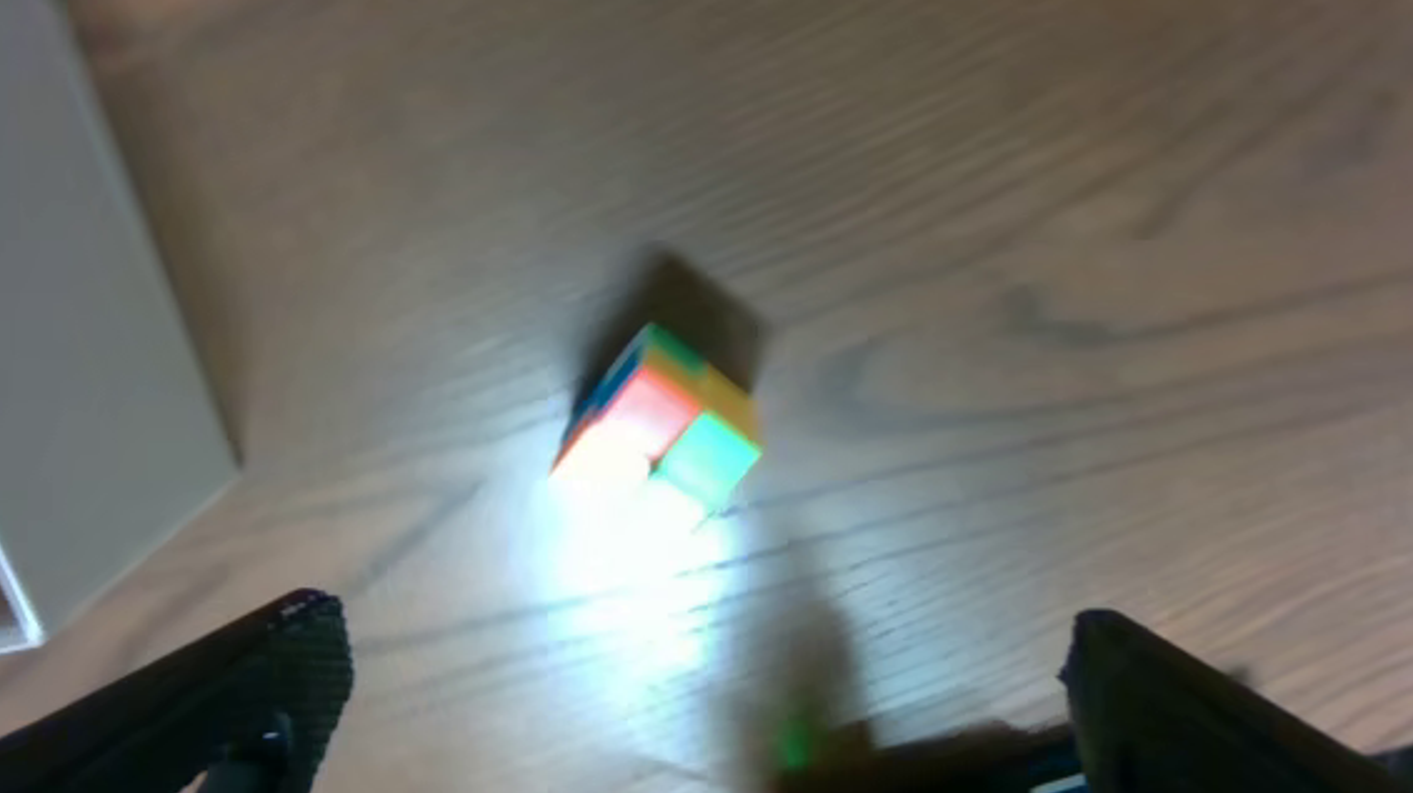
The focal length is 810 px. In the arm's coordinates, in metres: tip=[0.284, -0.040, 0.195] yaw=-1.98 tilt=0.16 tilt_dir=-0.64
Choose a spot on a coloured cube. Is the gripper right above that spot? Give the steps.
Coloured cube: at (666, 419)
Going straight down, the gripper lands at: (683, 307)
Offset right in the picture ≈ -0.005 m
Offset up in the picture ≈ -0.026 m
Picture right, in the arm's axes = (cos(yaw), sin(yaw)) = (cos(-1.98), sin(-1.98)) = (-0.398, -0.917)
Picture up, in the arm's axes = (-sin(yaw), cos(yaw)) = (0.917, -0.398)
Move = offset right × picture right + offset up × picture up = -0.005 × (-0.398, -0.917) + (-0.026) × (0.917, -0.398) = (-0.022, 0.015) m
New position = tip + move = (0.284, -0.040) + (-0.022, 0.015) = (0.262, -0.025) m
Length of the move = √((-0.022)² + 0.015²) = 0.027 m
Lined up (within 0.02 m)? 0.027 ≥ 0.02, so no
